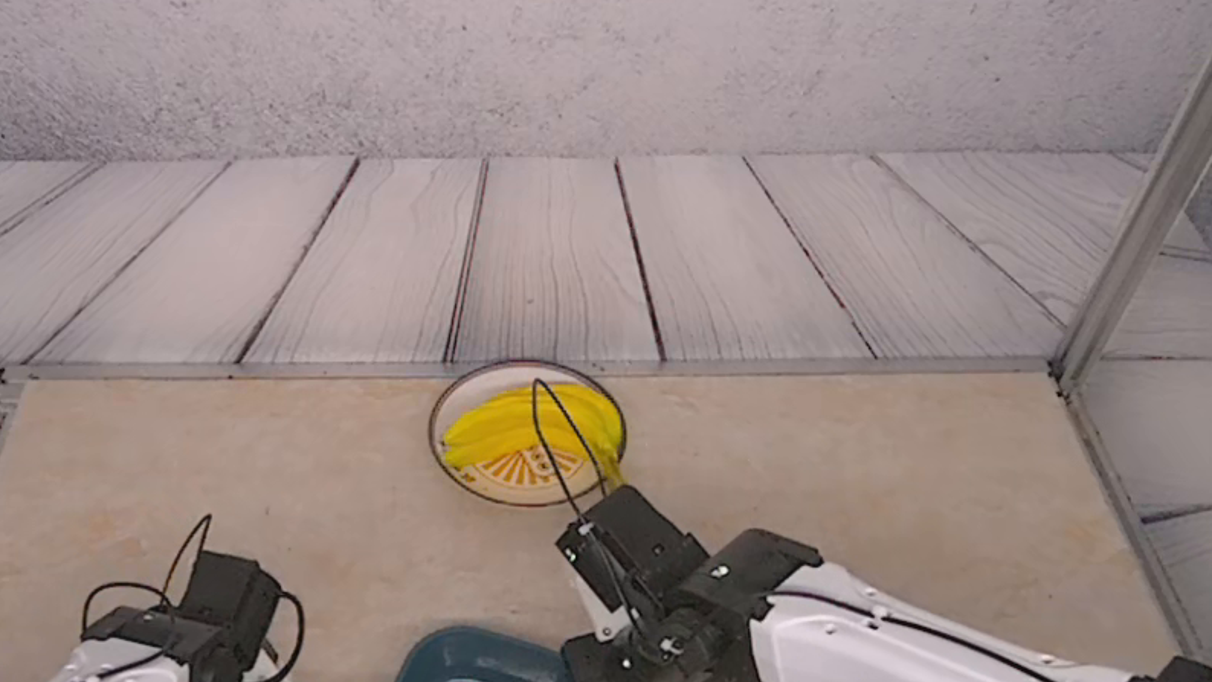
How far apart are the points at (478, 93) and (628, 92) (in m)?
0.134
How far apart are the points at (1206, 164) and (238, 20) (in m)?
0.875
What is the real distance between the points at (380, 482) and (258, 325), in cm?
23.7
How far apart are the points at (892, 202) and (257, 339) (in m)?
0.665
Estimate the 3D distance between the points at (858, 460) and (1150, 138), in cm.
39.1
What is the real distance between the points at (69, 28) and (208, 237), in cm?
23.6
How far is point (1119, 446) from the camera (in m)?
1.219
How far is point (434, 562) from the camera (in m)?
1.085
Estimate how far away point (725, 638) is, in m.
0.623
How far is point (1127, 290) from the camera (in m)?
1.160
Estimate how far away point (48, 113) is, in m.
1.045
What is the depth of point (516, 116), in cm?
104.7
